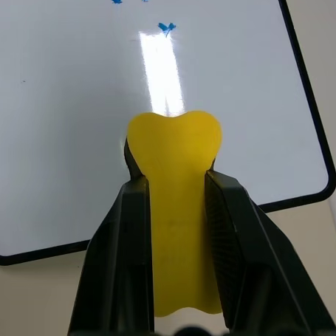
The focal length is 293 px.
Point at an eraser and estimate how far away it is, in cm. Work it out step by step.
Location: (176, 203)
Edge pixels: (174, 117), (182, 307)
Size in pixels = √((182 − 174)² + (307 − 117)²) = 190 px
Physical size ≈ 6.1 cm
Depth = focal length × physical size / size in pixels = 293 × 6.1 / 190 = 9.4 cm
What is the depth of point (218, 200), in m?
0.081
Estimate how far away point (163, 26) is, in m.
0.192
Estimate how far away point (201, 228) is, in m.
0.094
